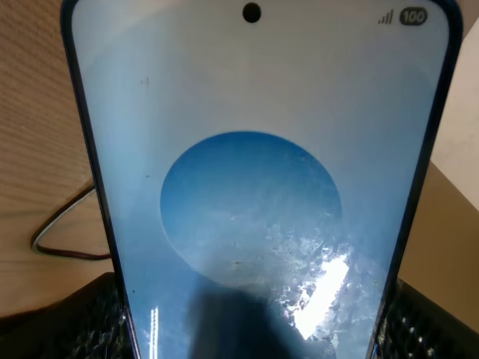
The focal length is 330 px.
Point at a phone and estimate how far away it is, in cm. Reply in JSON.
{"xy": [259, 104], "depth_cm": 6.3}
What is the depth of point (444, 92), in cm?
6.2
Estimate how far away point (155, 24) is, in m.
0.058
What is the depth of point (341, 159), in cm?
6.7
